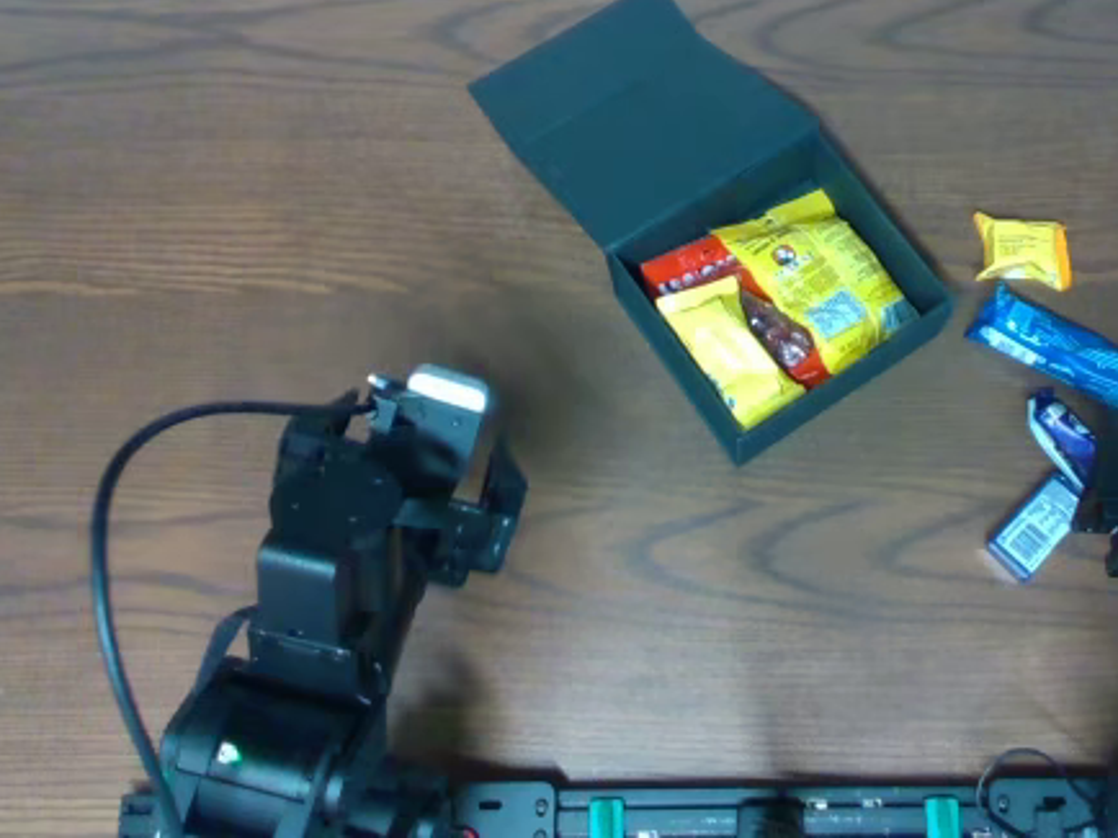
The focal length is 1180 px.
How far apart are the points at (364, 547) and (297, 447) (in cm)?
15.3
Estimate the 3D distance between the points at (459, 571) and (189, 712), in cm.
17.8
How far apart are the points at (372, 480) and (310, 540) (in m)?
0.044
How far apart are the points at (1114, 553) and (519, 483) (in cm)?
36.7
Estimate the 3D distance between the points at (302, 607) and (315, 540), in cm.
3.1
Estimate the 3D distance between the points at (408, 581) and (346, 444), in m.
0.089
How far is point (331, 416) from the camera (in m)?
0.663
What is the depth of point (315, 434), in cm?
64.6
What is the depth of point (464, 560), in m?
0.674
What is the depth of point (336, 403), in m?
0.683
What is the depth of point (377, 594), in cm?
54.8
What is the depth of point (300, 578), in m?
0.507
